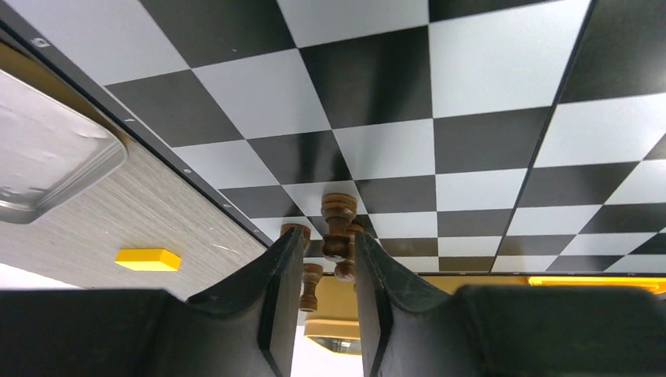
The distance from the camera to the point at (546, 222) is 154 millimetres.
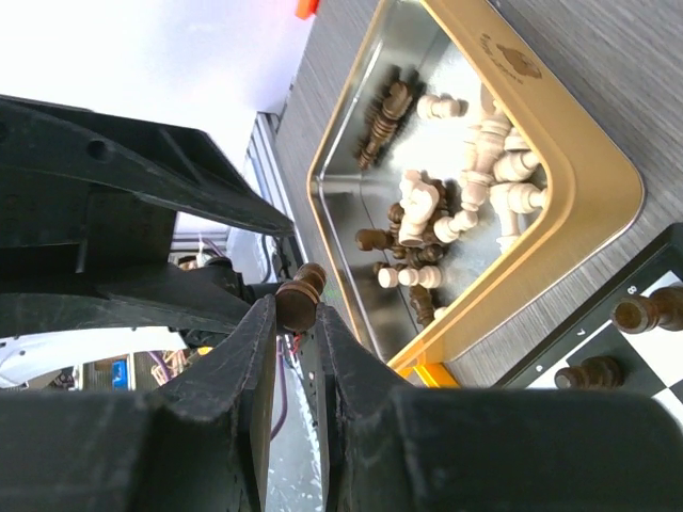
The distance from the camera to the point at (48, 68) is 533 millimetres.
